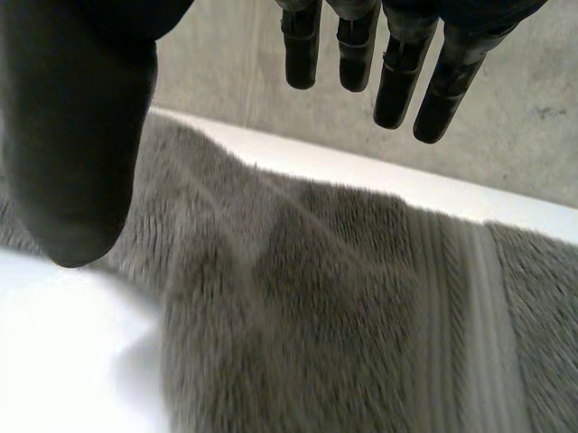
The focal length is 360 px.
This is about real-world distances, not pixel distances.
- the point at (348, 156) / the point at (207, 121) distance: 9.9 in
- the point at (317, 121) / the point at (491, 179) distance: 10.3 in
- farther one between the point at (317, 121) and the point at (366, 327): the point at (317, 121)
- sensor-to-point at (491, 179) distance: 18.9 in
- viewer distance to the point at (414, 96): 19.3 in
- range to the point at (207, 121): 24.0 in
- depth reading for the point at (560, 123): 17.1 in
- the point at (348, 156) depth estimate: 21.1 in
